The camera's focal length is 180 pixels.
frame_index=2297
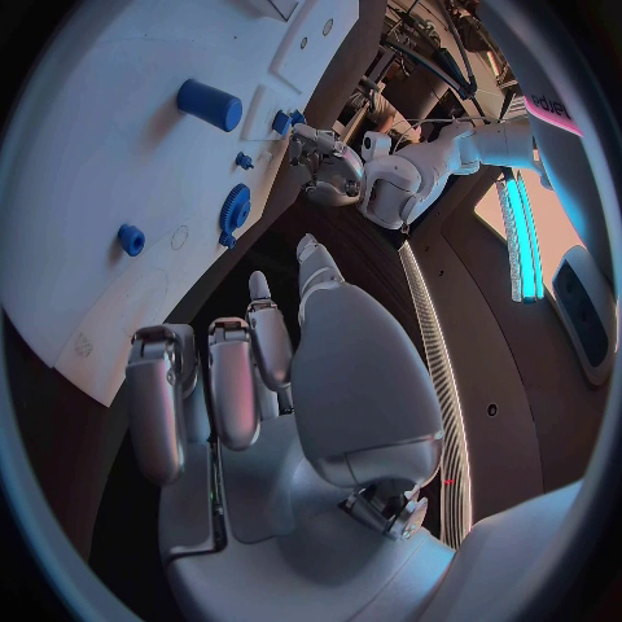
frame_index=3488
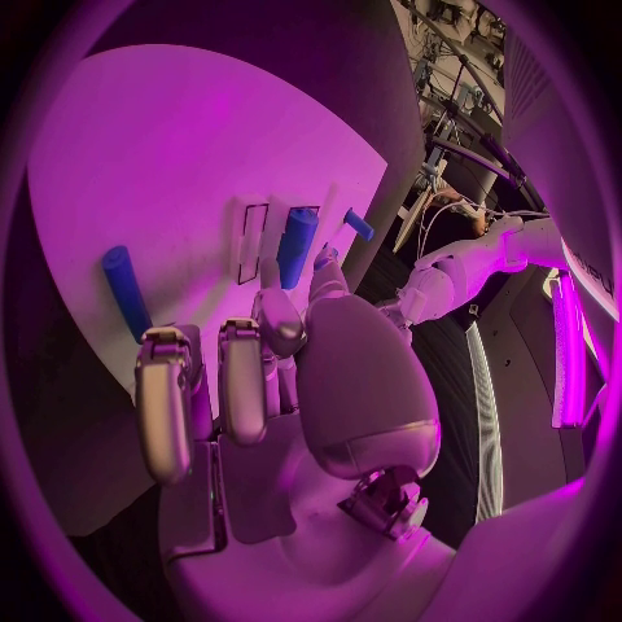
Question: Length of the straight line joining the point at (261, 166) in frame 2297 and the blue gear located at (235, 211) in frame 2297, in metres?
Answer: About 0.08 m, straight-line.

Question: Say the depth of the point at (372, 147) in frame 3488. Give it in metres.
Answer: Around 0.18 m.

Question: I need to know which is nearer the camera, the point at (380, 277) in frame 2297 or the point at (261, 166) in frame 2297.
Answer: The point at (261, 166) in frame 2297.

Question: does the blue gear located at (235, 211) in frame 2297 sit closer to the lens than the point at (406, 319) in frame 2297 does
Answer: yes

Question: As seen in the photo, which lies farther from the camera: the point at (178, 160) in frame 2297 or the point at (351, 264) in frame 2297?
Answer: The point at (351, 264) in frame 2297 is more distant.

